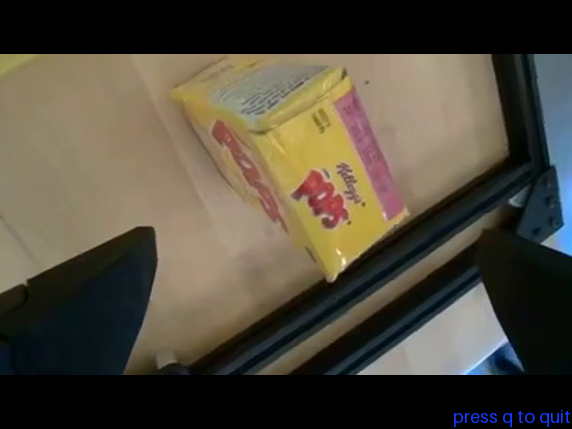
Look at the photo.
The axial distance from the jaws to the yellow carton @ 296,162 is 49 millimetres.
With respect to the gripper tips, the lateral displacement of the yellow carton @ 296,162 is 5 millimetres left.
